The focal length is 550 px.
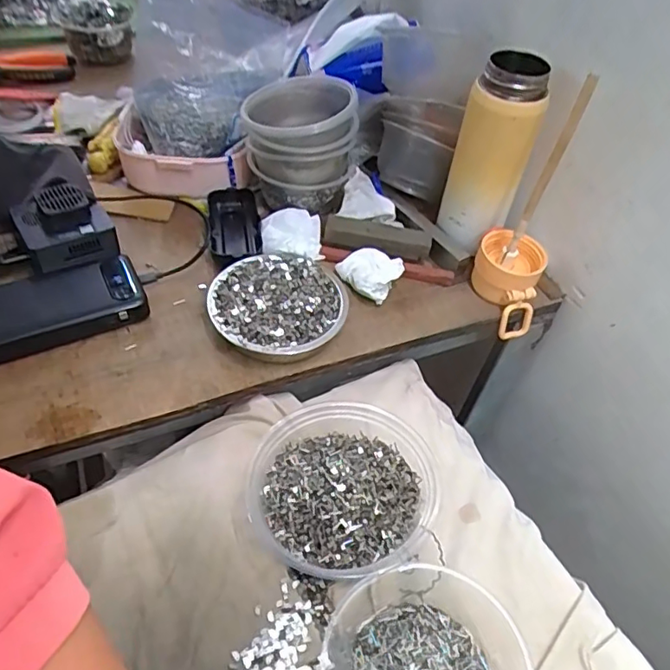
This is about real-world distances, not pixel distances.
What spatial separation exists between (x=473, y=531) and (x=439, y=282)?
9.67 inches

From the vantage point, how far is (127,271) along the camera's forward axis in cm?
51.5

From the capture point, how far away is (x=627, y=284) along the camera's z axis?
508 millimetres

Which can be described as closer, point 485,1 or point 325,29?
point 485,1

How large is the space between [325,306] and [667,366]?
1.012 feet

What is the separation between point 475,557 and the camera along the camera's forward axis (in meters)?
0.417

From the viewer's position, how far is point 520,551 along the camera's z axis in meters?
0.425

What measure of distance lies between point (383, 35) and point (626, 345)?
37.2 cm

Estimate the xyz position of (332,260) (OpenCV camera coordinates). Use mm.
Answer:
(-2, -77, 568)

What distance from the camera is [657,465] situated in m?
0.525

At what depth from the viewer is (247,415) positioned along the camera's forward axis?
482mm

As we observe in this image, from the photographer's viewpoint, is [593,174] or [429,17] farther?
[429,17]

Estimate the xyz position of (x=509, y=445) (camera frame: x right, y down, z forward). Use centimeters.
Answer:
(23.0, 14.5, 72.9)

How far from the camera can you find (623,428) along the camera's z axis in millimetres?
554

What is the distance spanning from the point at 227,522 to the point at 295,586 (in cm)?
6.9

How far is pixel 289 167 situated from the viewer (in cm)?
54.9

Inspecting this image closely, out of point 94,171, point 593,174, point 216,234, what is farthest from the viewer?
point 94,171

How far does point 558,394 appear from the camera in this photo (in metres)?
0.629

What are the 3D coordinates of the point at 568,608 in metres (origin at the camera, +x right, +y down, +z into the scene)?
(0.169, 0.198, 0.400)

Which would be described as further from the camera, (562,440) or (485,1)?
(562,440)

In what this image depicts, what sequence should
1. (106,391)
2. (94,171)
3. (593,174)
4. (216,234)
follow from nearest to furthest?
(106,391), (593,174), (216,234), (94,171)

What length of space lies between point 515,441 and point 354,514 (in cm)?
40.3

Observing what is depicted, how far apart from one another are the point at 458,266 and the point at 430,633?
0.342 meters
